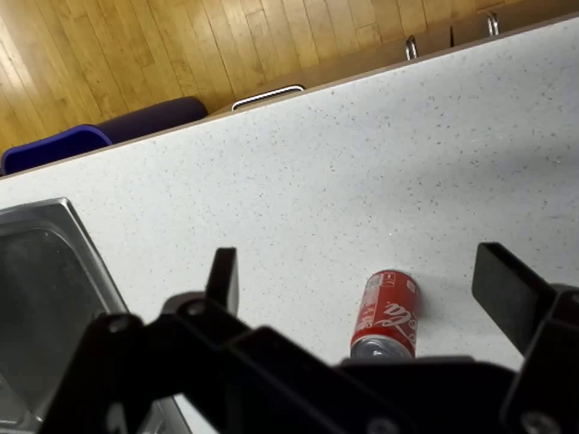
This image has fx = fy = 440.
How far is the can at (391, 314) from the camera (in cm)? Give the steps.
True span ≈ 5.2 cm
Edge pixels: (359, 312), (416, 316)
Span in the image = √((416 - 359)² + (316 - 312)²) = 57 px
Distance from the camera = focal length × true span / span in the image = 440 × 5.2 / 57 = 40.1 cm
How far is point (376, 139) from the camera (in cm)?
40.8
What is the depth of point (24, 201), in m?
0.60
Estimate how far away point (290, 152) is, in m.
0.44
